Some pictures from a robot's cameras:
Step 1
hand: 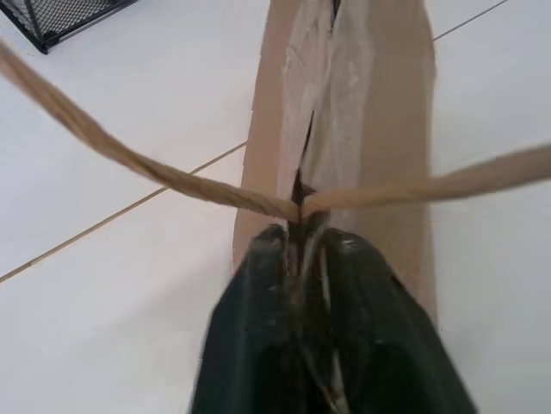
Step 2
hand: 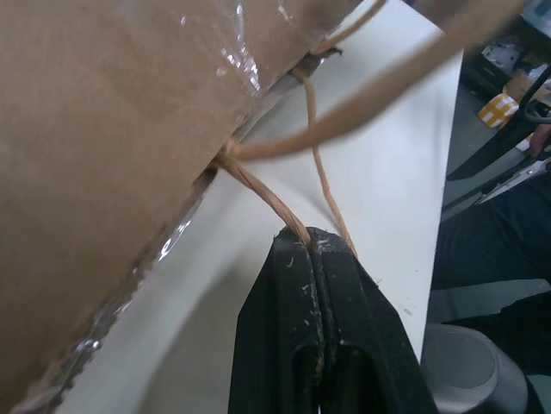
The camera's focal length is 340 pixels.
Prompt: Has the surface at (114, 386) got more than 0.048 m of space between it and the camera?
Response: yep

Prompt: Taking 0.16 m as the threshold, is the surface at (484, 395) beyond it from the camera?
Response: yep

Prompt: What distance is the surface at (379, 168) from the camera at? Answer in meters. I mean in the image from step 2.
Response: Roughly 0.190 m from the viewpoint.

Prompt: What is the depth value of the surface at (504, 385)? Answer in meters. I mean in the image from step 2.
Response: The camera is 0.302 m from the surface at (504, 385).

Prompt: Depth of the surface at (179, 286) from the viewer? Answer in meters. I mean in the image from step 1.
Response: Maybe 0.194 m.

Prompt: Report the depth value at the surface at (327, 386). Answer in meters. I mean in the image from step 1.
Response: Somewhere near 0.069 m.

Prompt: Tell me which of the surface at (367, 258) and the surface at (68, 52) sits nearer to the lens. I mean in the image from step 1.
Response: The surface at (367, 258) is closest.

